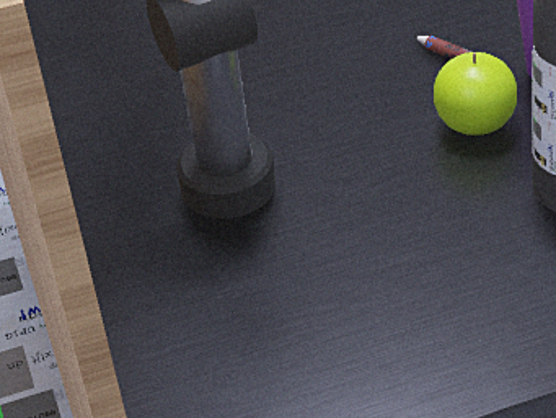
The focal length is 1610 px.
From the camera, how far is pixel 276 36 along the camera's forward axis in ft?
5.034

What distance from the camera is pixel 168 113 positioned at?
1464 millimetres

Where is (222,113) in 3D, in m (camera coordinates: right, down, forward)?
(-0.044, -0.076, 1.296)

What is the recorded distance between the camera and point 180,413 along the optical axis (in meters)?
1.202

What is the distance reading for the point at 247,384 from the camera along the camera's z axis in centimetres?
121.7

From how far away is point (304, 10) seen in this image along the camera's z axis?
1561 mm

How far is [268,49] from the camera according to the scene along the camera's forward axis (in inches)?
59.86

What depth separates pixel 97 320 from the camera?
0.974 m

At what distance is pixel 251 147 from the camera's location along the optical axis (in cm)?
136.3

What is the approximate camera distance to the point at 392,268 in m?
1.291

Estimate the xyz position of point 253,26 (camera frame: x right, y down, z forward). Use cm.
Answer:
(-1.9, -14.0, 124.7)

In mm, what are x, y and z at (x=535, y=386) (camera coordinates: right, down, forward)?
(190, 131, 1185)
